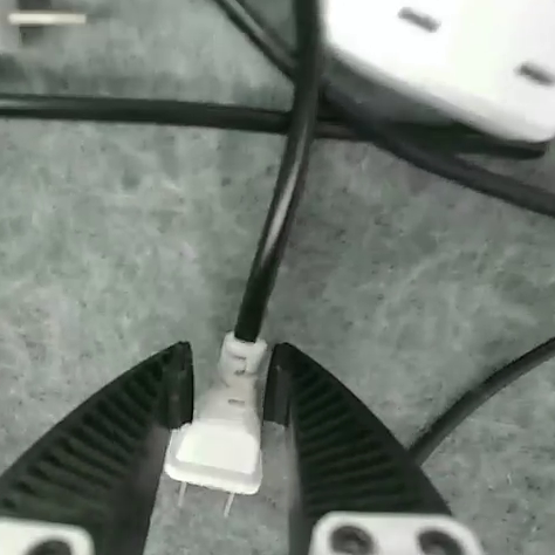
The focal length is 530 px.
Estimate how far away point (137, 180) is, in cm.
11.9
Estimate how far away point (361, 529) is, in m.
0.075
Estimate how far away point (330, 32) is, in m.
0.092
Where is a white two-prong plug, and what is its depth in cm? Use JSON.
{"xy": [216, 446], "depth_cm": 12.7}
